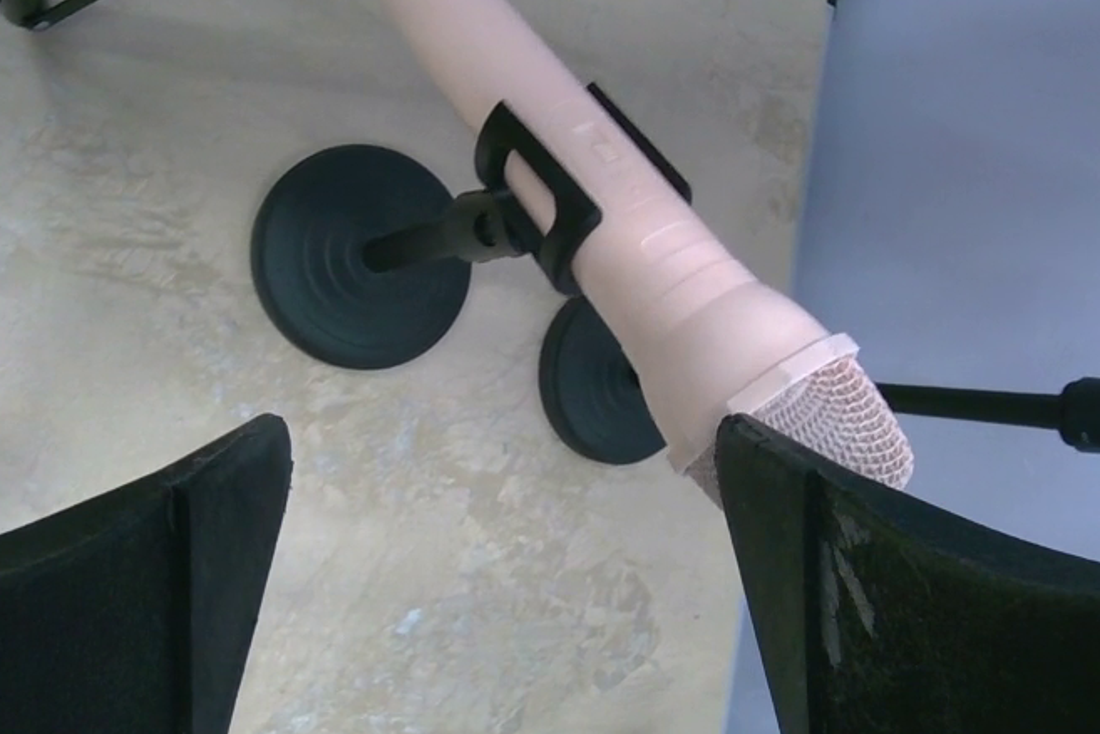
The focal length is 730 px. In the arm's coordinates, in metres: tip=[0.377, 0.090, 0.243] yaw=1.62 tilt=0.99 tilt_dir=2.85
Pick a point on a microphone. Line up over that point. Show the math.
Microphone: at (730, 352)
Where the gripper would land: (289, 389)
Error right in the image ≈ 0.046 m
Error up in the image ≈ 0.016 m
Image right, in the arm's axes = (cos(yaw), sin(yaw)) = (cos(1.62), sin(1.62)) = (-0.049, 0.999)
Image up, in the arm's axes = (-sin(yaw), cos(yaw)) = (-0.999, -0.049)
Move = error right * image right + error up * image up = 0.046 * (-0.049, 0.999) + 0.016 * (-0.999, -0.049) = (-0.018, 0.045) m
Goal = tip + move = (0.377, 0.090) + (-0.018, 0.045) = (0.359, 0.135) m
Distance to move = sqrt((-0.018)^2 + 0.045^2) = 0.048 m
Lined up already (within 0.02 m)? 0.048 >= 0.02, so no
